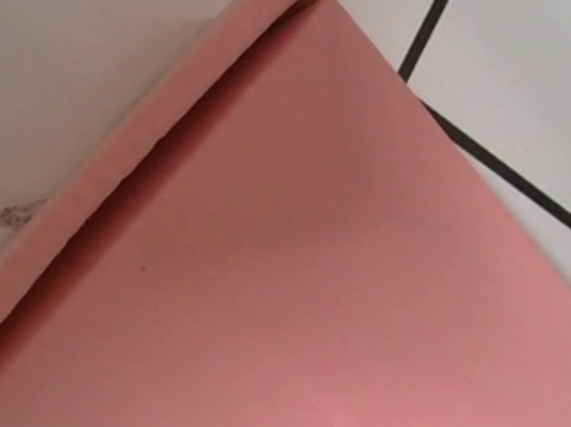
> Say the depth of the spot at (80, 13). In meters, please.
0.144 m
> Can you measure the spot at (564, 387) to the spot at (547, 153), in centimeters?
7.3 cm
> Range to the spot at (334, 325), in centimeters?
12.7 cm
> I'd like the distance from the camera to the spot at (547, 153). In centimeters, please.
20.7 cm
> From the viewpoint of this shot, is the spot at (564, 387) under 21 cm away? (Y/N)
Y
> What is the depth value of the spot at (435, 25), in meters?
0.186 m
